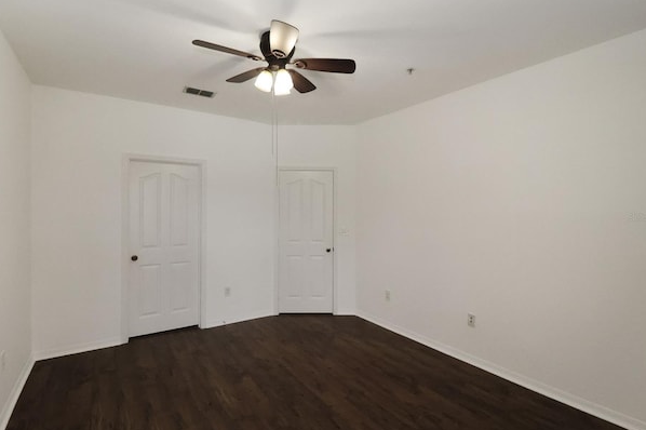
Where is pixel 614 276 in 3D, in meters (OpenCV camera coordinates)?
(2.01, 0.42, 2.29)

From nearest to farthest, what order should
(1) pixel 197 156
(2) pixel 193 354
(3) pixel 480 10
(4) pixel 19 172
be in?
(3) pixel 480 10 → (4) pixel 19 172 → (2) pixel 193 354 → (1) pixel 197 156

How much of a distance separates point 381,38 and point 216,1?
107cm

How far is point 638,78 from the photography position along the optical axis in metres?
2.20

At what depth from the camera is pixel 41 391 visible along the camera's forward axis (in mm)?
2559

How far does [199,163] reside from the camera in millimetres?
3949

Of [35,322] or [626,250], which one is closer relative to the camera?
[626,250]

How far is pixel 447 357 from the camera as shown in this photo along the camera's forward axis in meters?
3.27

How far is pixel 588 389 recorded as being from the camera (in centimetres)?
240

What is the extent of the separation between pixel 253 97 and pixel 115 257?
221 centimetres

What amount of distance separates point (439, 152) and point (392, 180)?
0.70 meters

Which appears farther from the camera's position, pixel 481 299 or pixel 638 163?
pixel 481 299

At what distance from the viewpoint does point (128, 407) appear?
2.38 m

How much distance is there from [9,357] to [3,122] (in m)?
1.65

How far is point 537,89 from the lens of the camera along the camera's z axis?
8.79 ft

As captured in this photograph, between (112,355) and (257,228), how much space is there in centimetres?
205

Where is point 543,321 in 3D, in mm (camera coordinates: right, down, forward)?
(1756, 847, 2638)

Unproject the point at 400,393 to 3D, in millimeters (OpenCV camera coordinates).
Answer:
(606, 1407, 2596)

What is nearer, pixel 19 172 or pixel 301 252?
pixel 19 172

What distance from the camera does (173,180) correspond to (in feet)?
12.6

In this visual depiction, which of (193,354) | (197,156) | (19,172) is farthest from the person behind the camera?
(197,156)

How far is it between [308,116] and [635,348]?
142 inches

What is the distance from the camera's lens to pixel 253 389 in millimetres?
2647
